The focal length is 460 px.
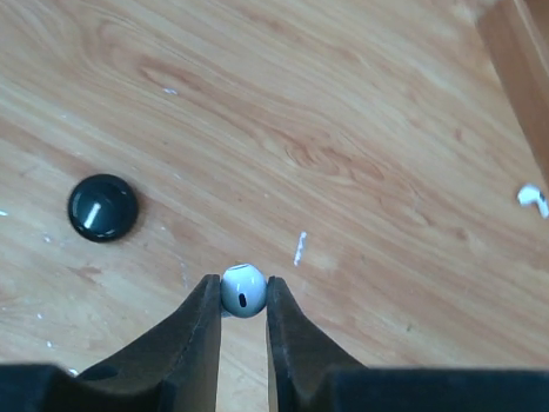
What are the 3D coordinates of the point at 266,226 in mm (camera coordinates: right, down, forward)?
(-6, 16, 351)

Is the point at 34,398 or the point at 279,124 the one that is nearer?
the point at 34,398

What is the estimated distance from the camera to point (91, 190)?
1.038 feet

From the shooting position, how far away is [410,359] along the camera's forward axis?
13.98 inches

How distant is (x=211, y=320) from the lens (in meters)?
0.11

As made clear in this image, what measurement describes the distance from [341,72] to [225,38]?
97mm

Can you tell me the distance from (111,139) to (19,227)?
91 mm

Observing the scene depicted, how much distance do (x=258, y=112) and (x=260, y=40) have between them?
59 millimetres

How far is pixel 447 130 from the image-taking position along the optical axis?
0.39 m

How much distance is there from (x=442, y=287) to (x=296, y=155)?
0.517 feet

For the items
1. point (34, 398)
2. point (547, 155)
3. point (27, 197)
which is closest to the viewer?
point (34, 398)

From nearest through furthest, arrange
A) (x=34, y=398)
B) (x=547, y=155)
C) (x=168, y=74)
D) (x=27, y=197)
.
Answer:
(x=34, y=398) → (x=27, y=197) → (x=168, y=74) → (x=547, y=155)

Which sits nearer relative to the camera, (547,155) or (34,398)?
(34,398)

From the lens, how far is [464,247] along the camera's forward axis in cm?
37.5

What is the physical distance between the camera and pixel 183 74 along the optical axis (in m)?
0.36

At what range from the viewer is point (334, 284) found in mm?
353

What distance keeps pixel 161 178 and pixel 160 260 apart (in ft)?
0.20

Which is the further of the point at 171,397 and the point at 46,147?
the point at 46,147

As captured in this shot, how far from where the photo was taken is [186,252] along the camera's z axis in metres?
0.34

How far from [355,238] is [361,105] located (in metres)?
0.11

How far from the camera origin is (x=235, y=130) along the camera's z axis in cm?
35.7

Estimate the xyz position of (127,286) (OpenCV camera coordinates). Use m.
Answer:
(-0.107, 0.059, 0.329)

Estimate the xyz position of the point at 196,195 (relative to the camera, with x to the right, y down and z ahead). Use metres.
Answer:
(-0.059, -0.007, 0.346)
